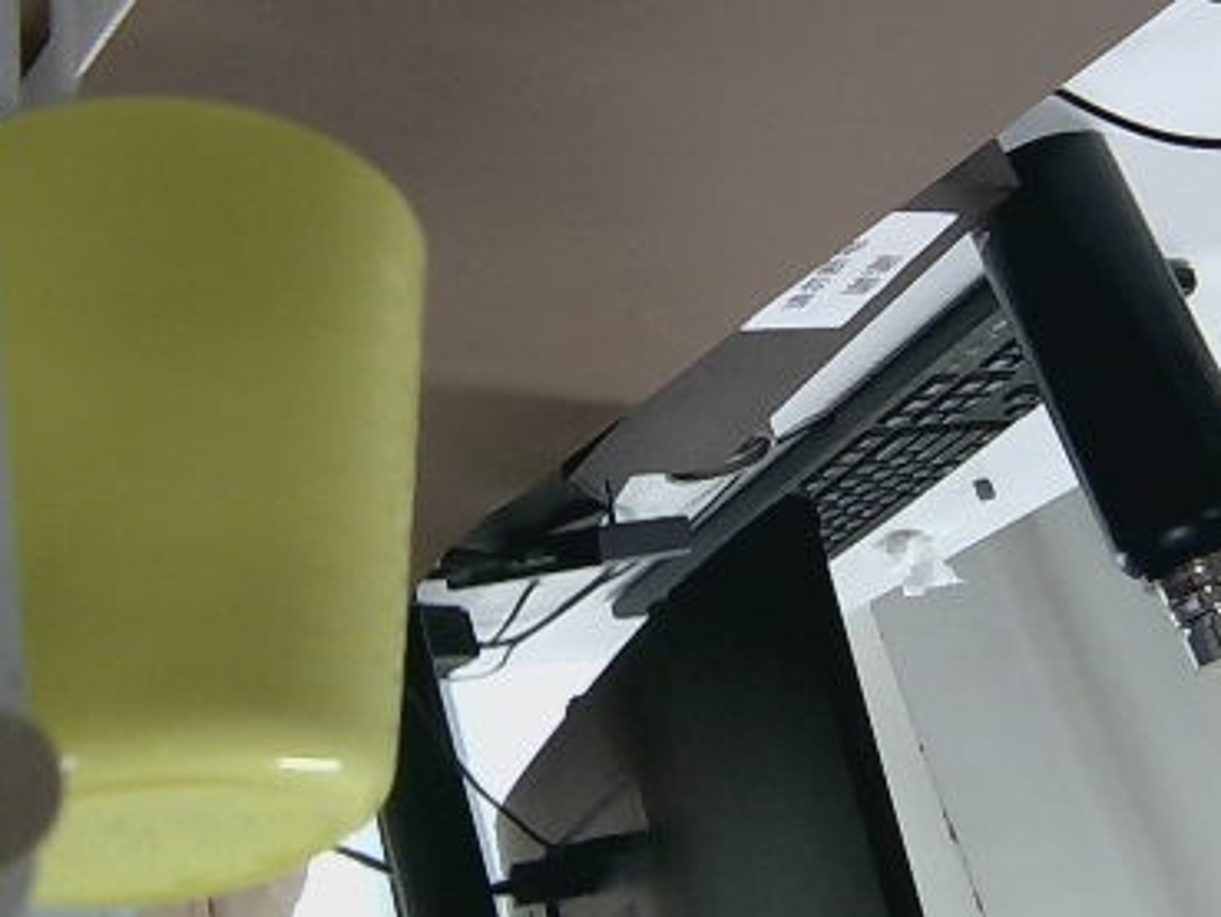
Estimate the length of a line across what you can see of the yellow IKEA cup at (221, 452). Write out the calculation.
Actual span: about 9.8 cm
Endpoints: (197, 104), (252, 884)
Span in the image = sqrt((252 - 197)^2 + (884 - 104)^2) = 782 px
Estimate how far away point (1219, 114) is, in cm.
69.1
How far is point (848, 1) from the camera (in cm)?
35.2
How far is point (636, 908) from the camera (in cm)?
67.4
